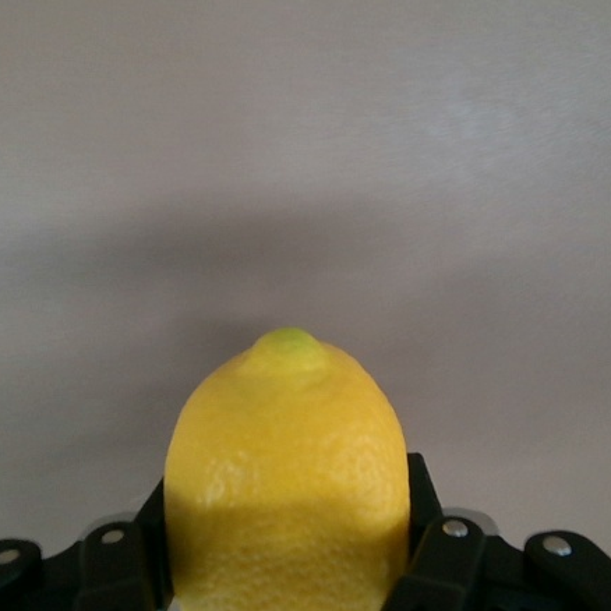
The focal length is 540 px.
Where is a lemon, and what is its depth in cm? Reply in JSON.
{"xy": [285, 480], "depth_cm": 11.3}
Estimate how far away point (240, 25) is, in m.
0.212
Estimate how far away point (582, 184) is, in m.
0.221
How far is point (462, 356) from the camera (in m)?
0.234
